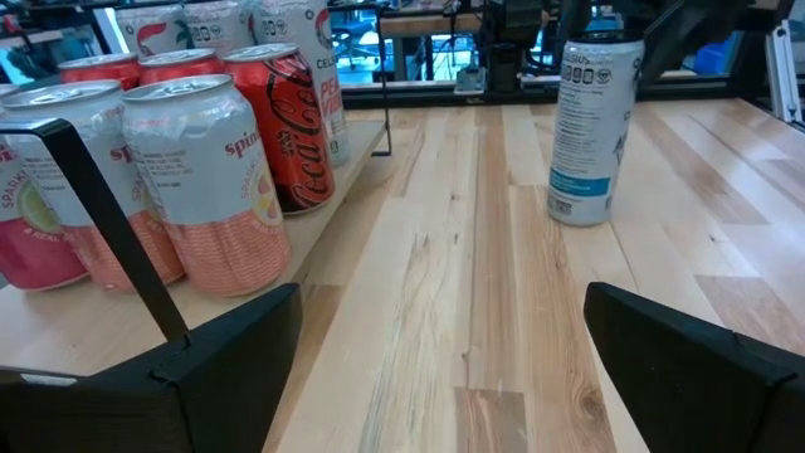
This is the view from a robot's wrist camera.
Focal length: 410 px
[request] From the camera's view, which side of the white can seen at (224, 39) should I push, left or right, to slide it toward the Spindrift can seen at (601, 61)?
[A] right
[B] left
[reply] [B] left
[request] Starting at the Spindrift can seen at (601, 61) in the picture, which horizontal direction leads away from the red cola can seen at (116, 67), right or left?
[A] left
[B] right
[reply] [B] right
